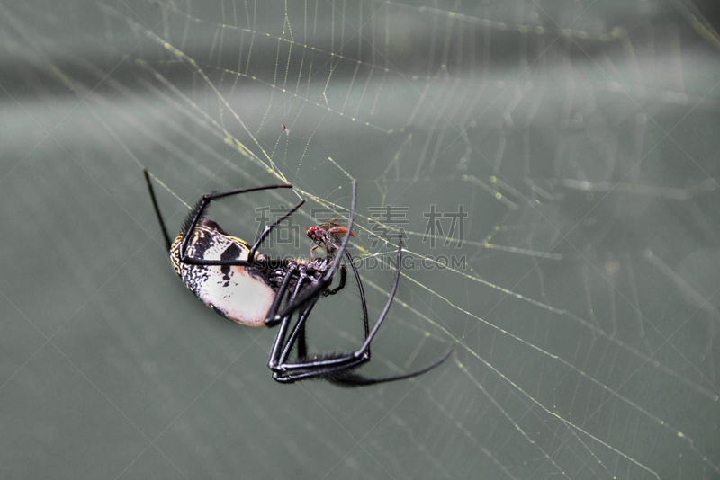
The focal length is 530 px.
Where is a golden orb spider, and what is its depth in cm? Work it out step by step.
Pixel: (267, 288)
Edges: (146, 181), (408, 377)
Apparent size = sqrt((408 - 146)^2 + (377 - 181)^2) = 327 px
Real size: about 7.0 cm
Depth = focal length * real size / apparent size = 530 * 7.0 / 327 = 11.3 cm
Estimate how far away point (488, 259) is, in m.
0.152
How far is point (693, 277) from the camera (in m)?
0.166
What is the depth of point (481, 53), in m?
0.162
